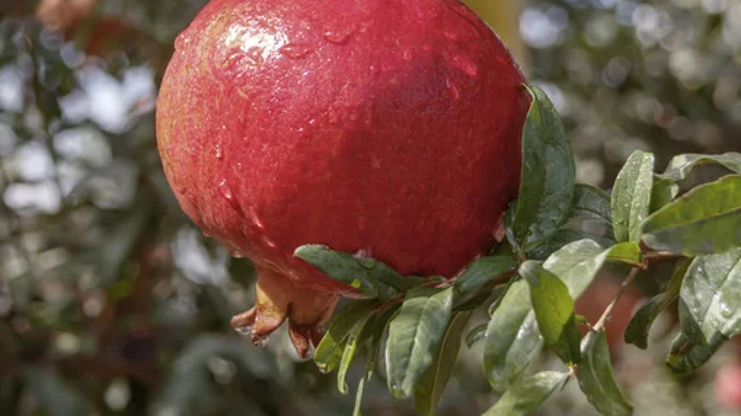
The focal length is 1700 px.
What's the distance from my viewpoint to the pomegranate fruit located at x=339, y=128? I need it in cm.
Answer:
40.0 centimeters, roughly.
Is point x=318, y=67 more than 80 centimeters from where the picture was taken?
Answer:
No
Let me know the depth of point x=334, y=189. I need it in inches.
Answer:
Its depth is about 15.8 inches.
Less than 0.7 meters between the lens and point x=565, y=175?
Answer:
Yes
